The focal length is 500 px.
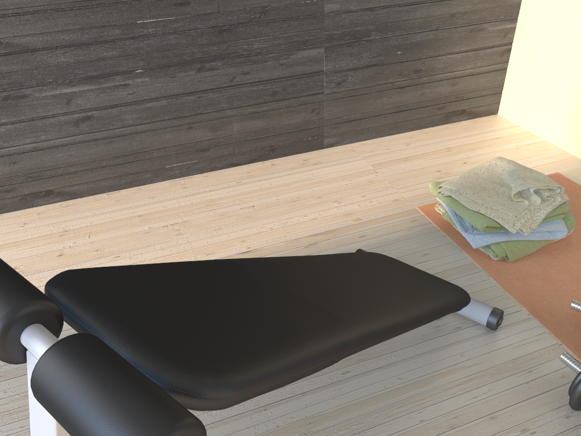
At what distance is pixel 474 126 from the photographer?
2646 millimetres

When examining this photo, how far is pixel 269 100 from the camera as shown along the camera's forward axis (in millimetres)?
2248

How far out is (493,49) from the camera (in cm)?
253

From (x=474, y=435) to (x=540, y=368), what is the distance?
30 centimetres

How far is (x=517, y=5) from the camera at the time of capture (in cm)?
244

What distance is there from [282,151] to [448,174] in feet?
2.54

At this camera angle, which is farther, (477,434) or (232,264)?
(477,434)

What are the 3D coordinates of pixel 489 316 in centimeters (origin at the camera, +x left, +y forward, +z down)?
(-57, 145, 28)

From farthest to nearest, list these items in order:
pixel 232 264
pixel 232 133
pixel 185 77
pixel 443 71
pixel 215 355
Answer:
pixel 443 71 → pixel 232 133 → pixel 185 77 → pixel 232 264 → pixel 215 355

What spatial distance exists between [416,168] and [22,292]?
1953mm

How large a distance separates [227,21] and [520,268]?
4.71 feet

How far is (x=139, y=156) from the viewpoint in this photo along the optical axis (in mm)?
2173

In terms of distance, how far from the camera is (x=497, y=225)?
169 cm

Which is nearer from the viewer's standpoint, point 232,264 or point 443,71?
point 232,264

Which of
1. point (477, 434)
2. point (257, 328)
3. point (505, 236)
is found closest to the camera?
point (257, 328)

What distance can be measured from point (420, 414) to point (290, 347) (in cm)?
73

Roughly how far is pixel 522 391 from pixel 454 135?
1.54 metres

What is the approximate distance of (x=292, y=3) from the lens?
2059mm

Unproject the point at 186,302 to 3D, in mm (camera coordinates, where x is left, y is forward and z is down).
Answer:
(153, 739, 124)

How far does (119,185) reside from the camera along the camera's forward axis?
221 centimetres

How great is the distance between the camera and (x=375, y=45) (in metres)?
2.29

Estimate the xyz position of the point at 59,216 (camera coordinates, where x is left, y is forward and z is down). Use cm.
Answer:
(95, 207, -1)

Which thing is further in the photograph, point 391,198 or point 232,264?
point 391,198
